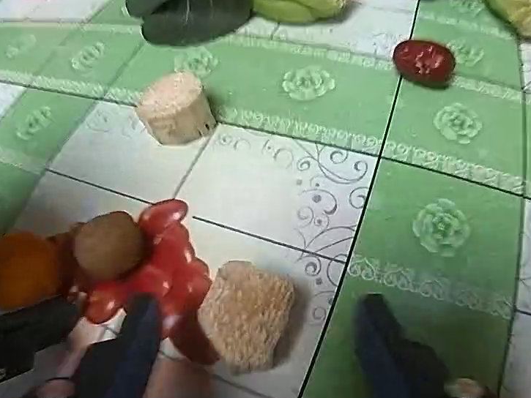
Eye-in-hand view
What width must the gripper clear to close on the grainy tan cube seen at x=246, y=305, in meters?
about 0.024 m

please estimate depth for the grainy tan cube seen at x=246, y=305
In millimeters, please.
about 121 mm

